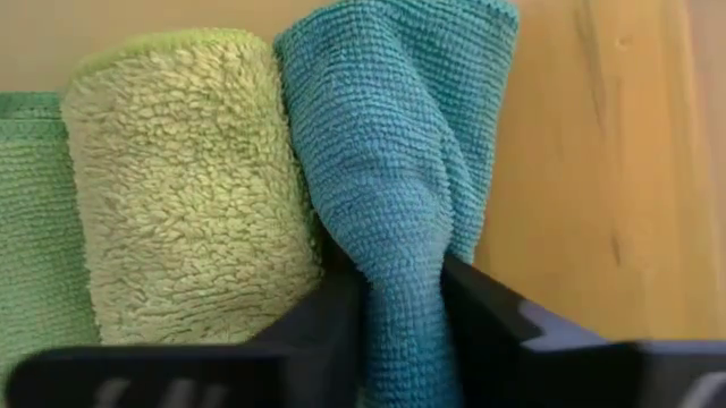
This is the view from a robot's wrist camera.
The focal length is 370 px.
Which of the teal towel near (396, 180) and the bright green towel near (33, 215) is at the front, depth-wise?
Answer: The teal towel.
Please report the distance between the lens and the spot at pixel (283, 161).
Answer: 9.4 cm.
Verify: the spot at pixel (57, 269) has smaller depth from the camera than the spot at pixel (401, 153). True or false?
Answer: False.
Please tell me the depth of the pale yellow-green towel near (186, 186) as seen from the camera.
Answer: 8.9 cm.
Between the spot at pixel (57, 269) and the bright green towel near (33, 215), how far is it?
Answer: 1.8 cm.
